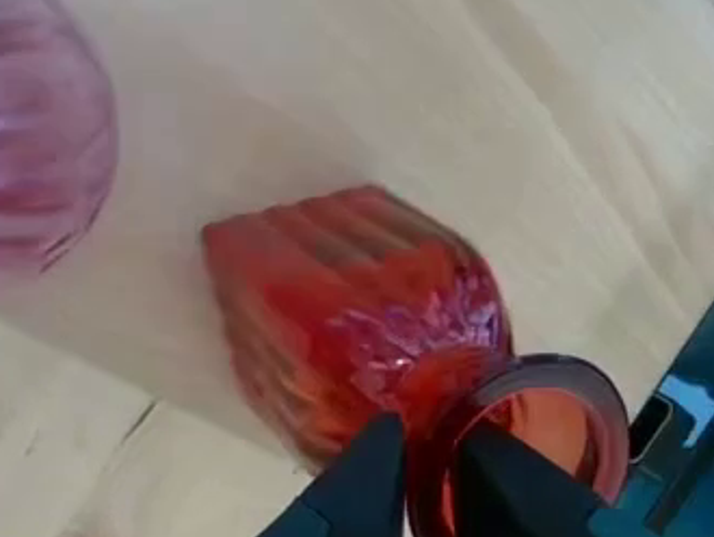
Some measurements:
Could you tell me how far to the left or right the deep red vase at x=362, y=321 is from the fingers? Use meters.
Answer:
left: 0.009 m
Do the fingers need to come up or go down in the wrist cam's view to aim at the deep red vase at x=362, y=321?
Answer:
up
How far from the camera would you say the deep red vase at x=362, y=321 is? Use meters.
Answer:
0.122 m
